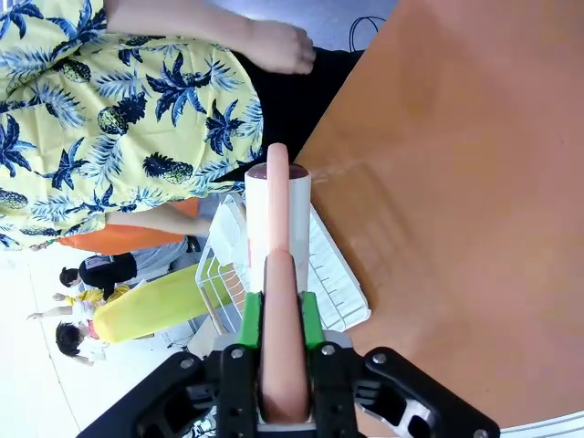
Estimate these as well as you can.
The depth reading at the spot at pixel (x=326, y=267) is 0.64 m.
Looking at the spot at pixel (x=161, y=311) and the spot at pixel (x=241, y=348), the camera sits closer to the spot at pixel (x=241, y=348).
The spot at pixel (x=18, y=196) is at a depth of 0.41 m.
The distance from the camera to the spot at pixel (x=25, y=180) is 0.40 m.
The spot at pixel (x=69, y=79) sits 0.40 m from the camera.
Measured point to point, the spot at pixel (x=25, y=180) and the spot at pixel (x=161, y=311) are 2.08 m apart.
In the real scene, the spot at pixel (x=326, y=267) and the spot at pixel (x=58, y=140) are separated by 0.53 m, point to point.
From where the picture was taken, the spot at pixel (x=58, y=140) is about 0.41 m away.
